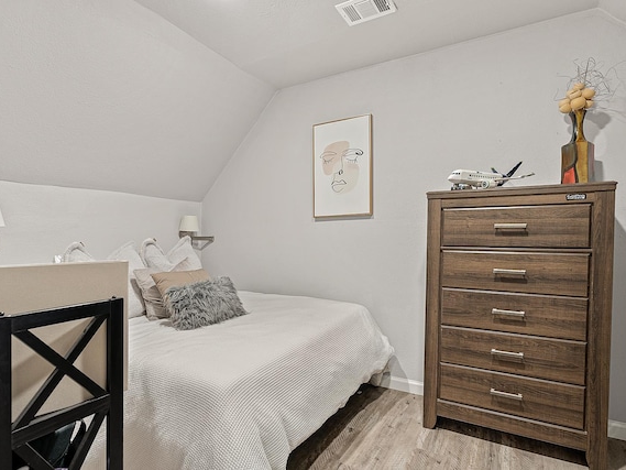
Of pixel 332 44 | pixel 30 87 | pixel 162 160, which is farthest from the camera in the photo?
pixel 162 160

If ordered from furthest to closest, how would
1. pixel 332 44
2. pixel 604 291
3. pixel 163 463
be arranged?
pixel 332 44 > pixel 604 291 > pixel 163 463

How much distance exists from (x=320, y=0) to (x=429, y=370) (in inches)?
86.8

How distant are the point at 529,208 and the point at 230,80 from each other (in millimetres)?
2363

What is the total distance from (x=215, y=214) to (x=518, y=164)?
8.97 ft

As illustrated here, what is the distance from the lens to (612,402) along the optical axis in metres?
2.05

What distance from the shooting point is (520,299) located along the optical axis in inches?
74.7

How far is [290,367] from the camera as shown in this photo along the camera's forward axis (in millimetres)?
1669

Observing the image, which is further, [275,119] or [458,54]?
[275,119]

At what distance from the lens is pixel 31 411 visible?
0.90 meters

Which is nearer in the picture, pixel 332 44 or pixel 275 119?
pixel 332 44

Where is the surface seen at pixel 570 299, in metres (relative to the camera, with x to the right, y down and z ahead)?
(1.29, 0.32, 1.79)

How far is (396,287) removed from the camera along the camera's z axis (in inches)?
108

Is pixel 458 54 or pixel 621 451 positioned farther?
pixel 458 54

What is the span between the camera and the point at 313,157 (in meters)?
3.12

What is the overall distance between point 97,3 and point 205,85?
2.96 ft

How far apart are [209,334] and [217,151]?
6.68 ft

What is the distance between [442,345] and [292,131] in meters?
2.15

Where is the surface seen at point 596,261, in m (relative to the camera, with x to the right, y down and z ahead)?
(1.37, 0.13, 1.72)

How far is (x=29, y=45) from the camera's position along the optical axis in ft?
6.56

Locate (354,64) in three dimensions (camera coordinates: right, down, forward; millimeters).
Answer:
(327, -1321, 2842)

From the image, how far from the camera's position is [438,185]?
102 inches

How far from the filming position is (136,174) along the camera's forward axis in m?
3.08
